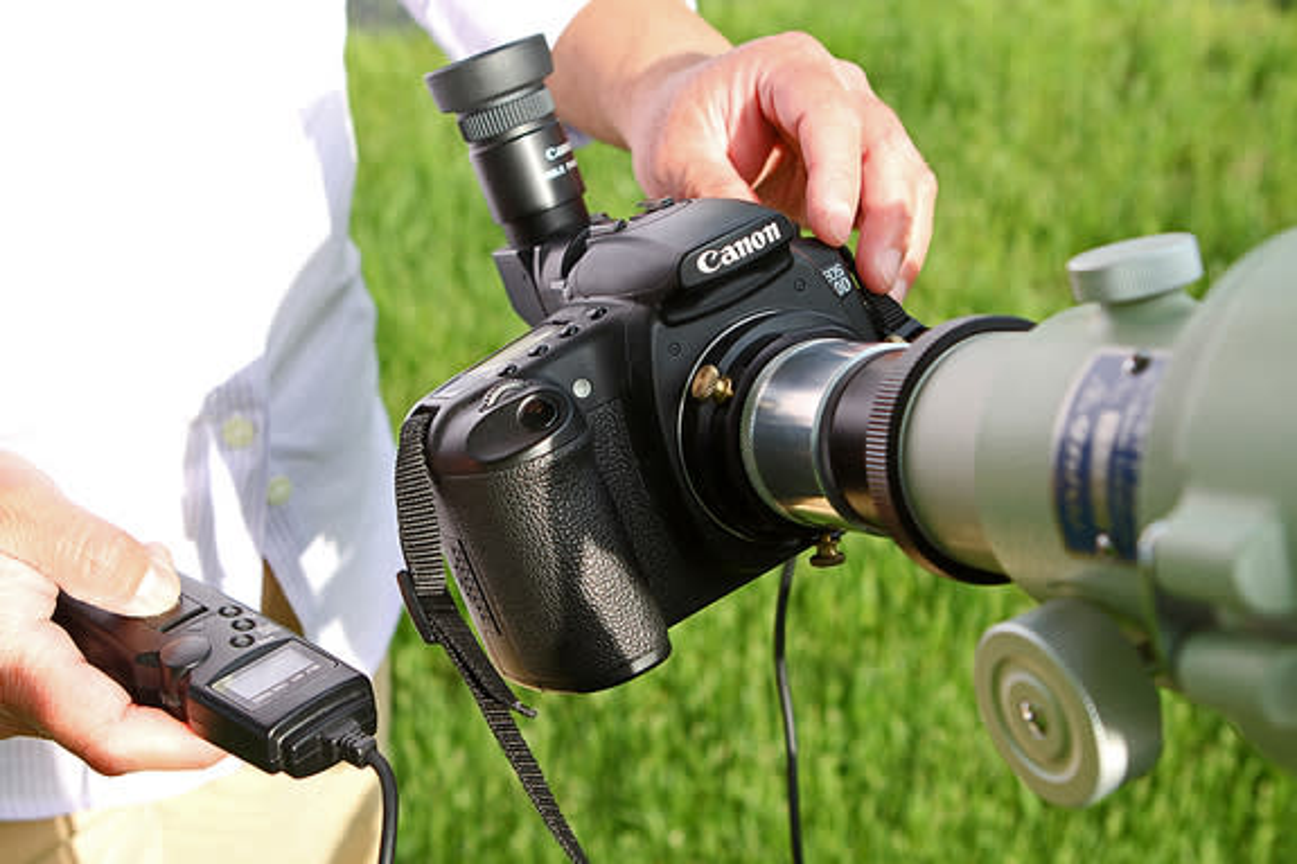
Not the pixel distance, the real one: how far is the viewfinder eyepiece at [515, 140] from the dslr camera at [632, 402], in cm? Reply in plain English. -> approx 12.3 centimetres
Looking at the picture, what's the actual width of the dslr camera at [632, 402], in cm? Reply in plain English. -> About 14.6 centimetres.
